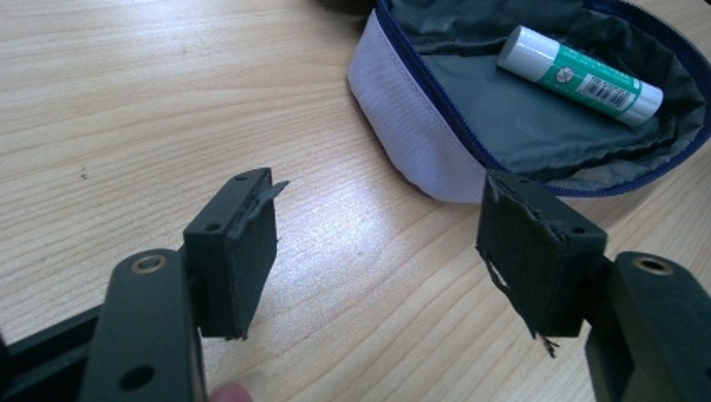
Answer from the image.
What's the camera depth reading for the spot at pixel (129, 76)?
Answer:
6.4 inches.
Distance from camera to the spot at pixel (272, 49) minus distance to the spot at pixel (215, 300): what is it?
Answer:
4.7 inches.
Find the real distance, not the image one, between the spot at pixel (129, 76) and the spot at pixel (272, 49).
Answer:
2.8 inches.
Could you tell me how far apart the spot at pixel (215, 300) and the spot at pixel (168, 153) really are?
Answer:
3.8 inches.
Under 8.6 inches from the camera, the spot at pixel (292, 329)? Write 1 for yes and 0 for no.
Answer:
1
Camera-to-spot at pixel (252, 116) range?
Answer:
6.7 inches.
